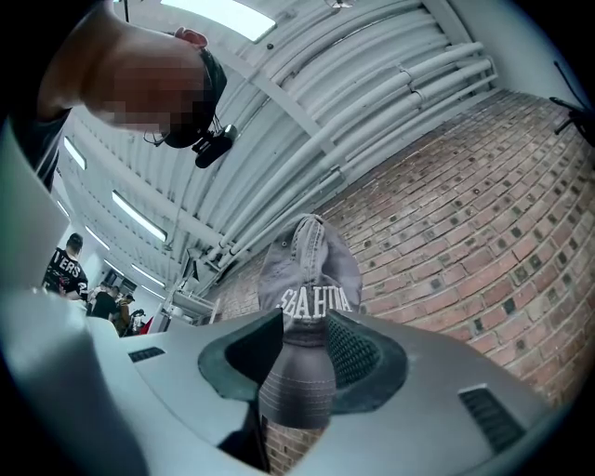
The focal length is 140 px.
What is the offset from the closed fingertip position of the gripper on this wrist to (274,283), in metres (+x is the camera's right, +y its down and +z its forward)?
(-0.020, -0.003, 0.044)

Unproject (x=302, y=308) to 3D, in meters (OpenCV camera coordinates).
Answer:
(0.004, 0.065, 0.122)

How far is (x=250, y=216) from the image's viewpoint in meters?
1.320

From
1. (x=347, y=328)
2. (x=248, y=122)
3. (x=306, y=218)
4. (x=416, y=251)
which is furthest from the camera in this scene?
(x=248, y=122)

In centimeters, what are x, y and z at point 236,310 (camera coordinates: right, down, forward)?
(-64.1, 74.3, 128.1)

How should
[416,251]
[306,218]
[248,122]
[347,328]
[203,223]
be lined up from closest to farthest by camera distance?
[347,328] → [306,218] → [416,251] → [248,122] → [203,223]

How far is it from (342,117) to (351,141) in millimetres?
175

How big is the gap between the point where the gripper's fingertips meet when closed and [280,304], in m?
0.030

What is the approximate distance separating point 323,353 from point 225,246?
184.2cm

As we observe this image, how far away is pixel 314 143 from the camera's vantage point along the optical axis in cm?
85.3

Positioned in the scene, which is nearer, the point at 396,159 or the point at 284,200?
the point at 396,159

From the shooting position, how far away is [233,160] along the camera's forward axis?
4.288 ft

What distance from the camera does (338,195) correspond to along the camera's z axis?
44.15 inches

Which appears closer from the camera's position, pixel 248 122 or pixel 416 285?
pixel 416 285

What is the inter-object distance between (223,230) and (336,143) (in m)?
1.921

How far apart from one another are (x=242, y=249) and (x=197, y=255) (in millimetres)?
1311

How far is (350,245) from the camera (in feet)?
2.380

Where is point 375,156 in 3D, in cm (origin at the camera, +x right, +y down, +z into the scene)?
(59.2, -63.3, 91.4)

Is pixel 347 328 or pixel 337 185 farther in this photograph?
pixel 337 185

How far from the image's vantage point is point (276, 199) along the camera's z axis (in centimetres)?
148.8

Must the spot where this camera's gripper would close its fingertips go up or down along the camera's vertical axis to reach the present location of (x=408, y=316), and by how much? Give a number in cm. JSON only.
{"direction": "down", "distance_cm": 20.2}

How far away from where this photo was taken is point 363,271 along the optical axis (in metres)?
0.582

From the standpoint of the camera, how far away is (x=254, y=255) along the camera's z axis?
5.996ft

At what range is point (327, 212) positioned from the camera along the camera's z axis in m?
1.099

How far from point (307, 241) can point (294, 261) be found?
33mm

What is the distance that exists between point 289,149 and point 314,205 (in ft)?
2.028

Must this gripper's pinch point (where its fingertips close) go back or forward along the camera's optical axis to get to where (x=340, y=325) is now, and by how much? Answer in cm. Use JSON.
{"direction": "back", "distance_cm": 2.7}
